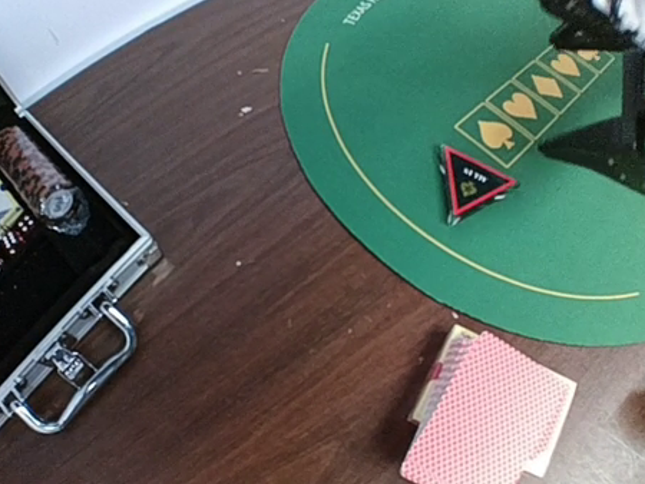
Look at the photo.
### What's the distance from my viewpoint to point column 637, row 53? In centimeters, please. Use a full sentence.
Looking through the camera, point column 637, row 53 is about 22.8 cm away.

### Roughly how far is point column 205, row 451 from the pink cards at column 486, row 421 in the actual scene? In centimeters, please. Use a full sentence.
Between point column 205, row 451 and the pink cards at column 486, row 421, the distance is 17.2 cm.

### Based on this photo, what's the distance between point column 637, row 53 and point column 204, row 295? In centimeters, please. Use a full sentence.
The real-world distance between point column 637, row 53 and point column 204, row 295 is approximately 31.9 cm.

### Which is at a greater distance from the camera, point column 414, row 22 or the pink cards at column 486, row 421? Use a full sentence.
Depth comparison of point column 414, row 22 and the pink cards at column 486, row 421: the farther is point column 414, row 22.

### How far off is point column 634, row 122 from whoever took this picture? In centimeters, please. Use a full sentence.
The camera sees point column 634, row 122 at a depth of 22.5 cm.

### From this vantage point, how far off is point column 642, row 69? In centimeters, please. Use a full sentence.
Relative to the camera, point column 642, row 69 sits at a depth of 22.3 cm.

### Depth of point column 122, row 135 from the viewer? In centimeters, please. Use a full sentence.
In this image, the depth of point column 122, row 135 is roughly 39.2 cm.

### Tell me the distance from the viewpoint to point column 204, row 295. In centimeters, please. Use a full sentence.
Looking through the camera, point column 204, row 295 is about 32.4 cm away.

